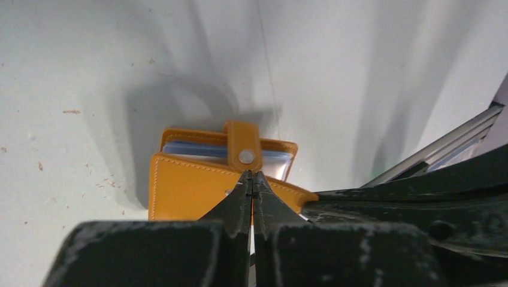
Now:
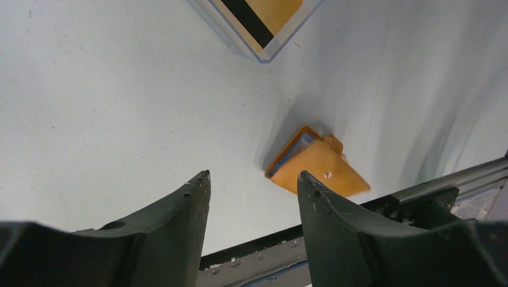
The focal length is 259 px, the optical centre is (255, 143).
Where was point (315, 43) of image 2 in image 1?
[111, 95]
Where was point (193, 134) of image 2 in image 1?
out of view
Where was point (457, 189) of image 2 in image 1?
[425, 163]
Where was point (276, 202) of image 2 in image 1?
hidden
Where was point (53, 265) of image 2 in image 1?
on the gripper
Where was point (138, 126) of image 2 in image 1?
out of view
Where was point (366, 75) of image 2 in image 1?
[247, 101]
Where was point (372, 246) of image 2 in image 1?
on the gripper
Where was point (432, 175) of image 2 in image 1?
[392, 162]
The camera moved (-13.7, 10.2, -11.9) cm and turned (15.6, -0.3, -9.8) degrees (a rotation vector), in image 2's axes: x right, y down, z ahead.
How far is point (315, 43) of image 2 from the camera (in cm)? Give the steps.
In image 1: (111, 95)
Lens distortion: small
With the camera's turn undone = (111, 95) rotated by (-15.6, 0.3, 9.8) degrees = (120, 143)
Shift in x = 120 − 315 = -195 px
Pixels from centre = 120 − 255 = -135 px
Depth = (focal length × move right − pixels from centre × move ahead) ÷ shift = (259 × (-13.7) − (-135) × (-11.9)) ÷ (-195) = (-3548.3 − 1606.5) ÷ (-195) = -5154.8 ÷ (-195) = 26.4 cm
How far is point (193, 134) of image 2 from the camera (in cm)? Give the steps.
In image 1: out of view, so can't triangulate
Depth by eye ≈ 24.9 cm
